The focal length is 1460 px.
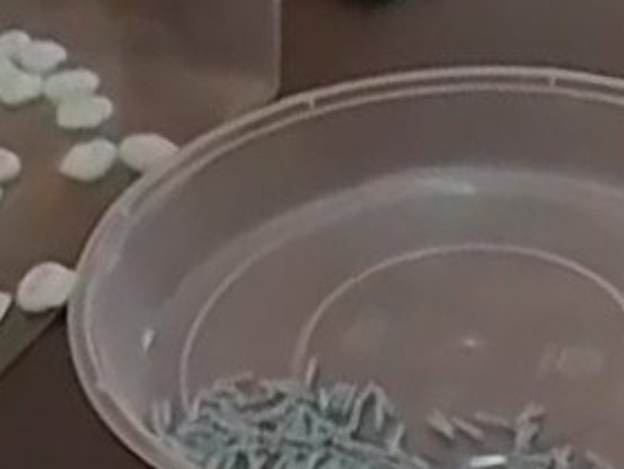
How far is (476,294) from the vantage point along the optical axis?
0.489 meters

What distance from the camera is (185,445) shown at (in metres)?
0.440

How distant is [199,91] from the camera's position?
62.9 cm

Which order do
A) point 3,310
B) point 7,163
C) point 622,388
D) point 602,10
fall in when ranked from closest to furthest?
point 622,388 → point 3,310 → point 7,163 → point 602,10

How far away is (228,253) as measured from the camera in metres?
0.511

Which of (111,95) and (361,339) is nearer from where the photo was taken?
(361,339)

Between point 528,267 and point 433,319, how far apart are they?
42 millimetres

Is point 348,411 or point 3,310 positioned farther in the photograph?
point 3,310

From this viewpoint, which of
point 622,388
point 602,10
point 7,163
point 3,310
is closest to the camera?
point 622,388

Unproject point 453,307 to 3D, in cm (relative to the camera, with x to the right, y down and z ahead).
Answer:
(4.7, 2.4, 48.4)

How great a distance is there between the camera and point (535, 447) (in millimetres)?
425

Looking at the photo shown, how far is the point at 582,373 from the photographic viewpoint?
0.453m

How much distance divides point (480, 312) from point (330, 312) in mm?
50

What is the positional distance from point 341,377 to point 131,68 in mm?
229

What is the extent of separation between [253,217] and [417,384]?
0.104 meters

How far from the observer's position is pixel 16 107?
63.2 cm

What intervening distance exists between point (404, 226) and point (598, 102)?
8.4 centimetres

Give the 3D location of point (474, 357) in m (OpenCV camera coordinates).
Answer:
(0.052, 0.039, 0.465)

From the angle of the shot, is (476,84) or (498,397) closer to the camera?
(498,397)

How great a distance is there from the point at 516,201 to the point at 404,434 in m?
0.137

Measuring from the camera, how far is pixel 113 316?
446 mm

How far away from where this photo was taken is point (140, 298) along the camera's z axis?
1.502ft

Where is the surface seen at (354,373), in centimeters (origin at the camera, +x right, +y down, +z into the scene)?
(1.4, 4.4, 46.6)
